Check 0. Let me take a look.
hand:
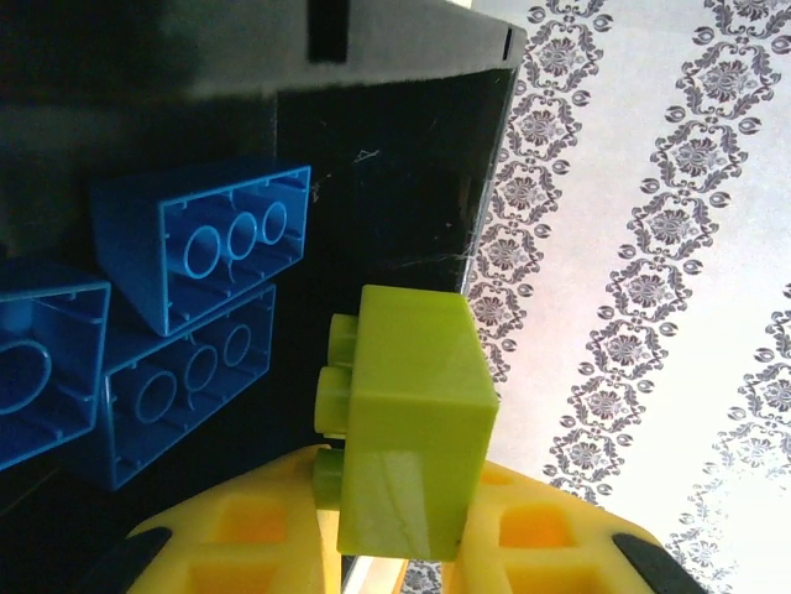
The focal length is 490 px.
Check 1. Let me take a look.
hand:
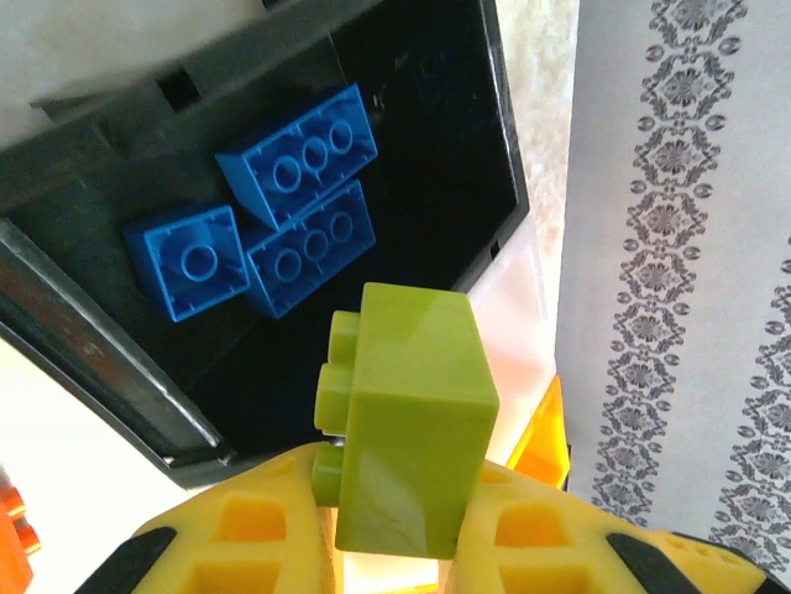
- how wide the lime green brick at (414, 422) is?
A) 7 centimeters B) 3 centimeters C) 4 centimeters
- B) 3 centimeters
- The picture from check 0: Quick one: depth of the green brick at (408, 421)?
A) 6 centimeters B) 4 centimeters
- A) 6 centimeters
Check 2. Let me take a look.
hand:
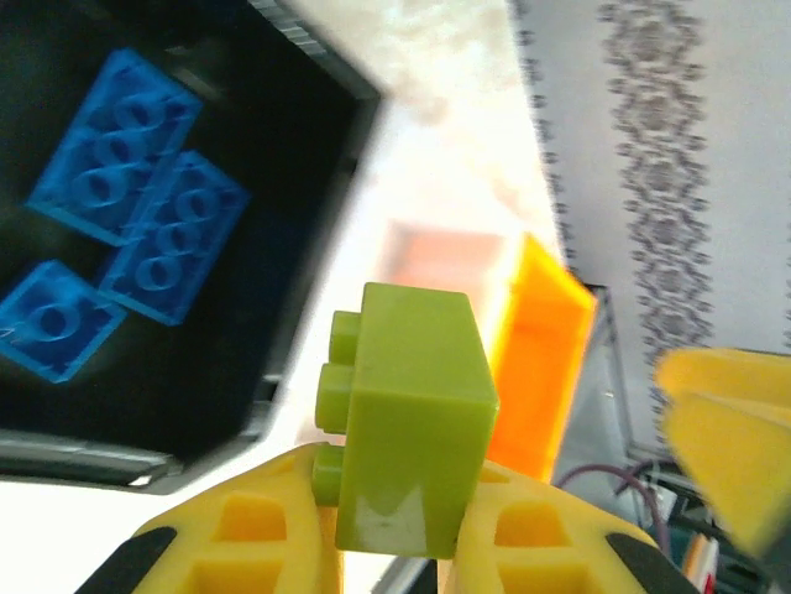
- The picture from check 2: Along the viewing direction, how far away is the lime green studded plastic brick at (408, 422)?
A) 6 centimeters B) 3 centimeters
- A) 6 centimeters
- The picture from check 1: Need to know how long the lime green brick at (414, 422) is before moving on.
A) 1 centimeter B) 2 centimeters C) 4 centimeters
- C) 4 centimeters
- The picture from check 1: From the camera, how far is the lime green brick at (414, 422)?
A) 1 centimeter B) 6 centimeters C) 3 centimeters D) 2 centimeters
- B) 6 centimeters
